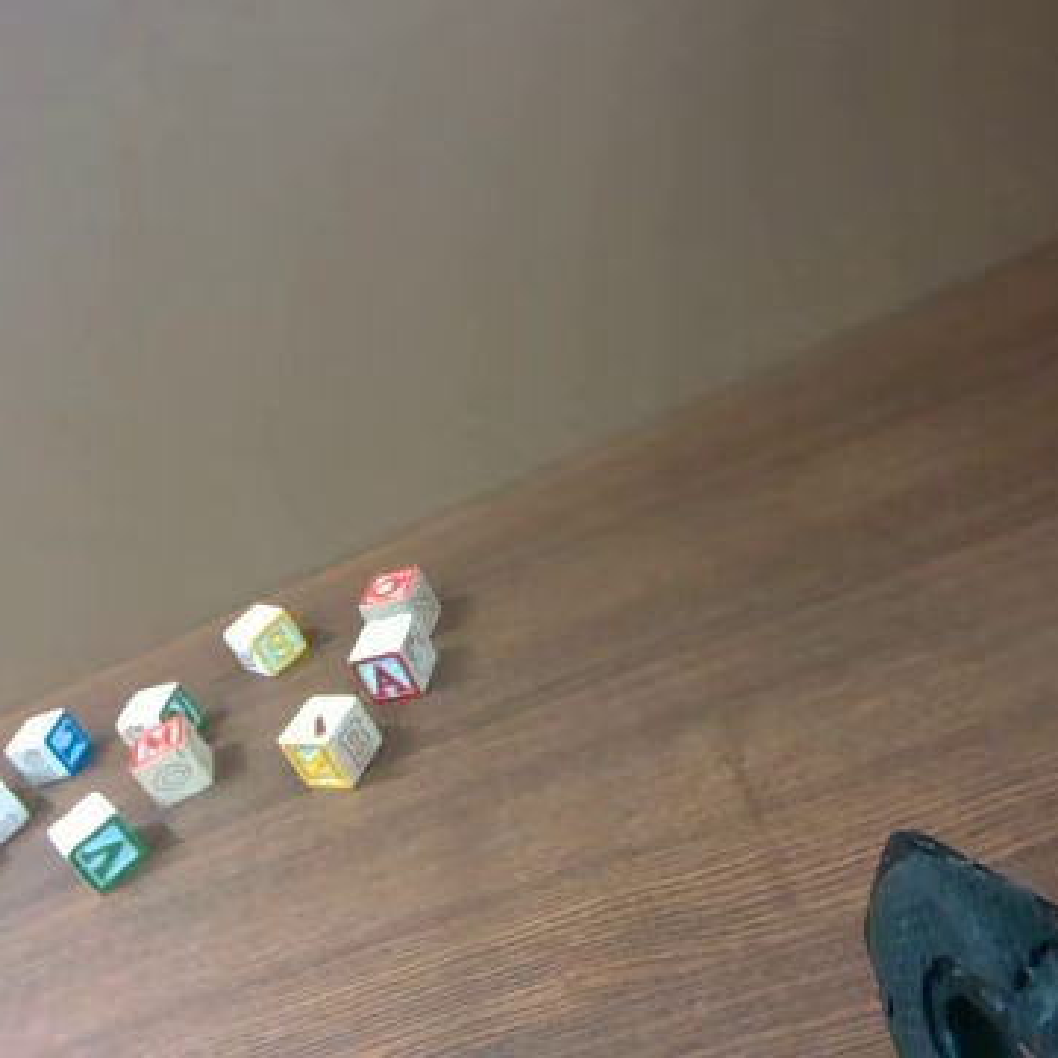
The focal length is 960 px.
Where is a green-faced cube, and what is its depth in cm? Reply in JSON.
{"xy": [98, 841], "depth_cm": 44.3}
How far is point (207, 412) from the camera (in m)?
0.605
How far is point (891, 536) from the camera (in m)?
0.405
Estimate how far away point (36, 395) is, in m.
0.596
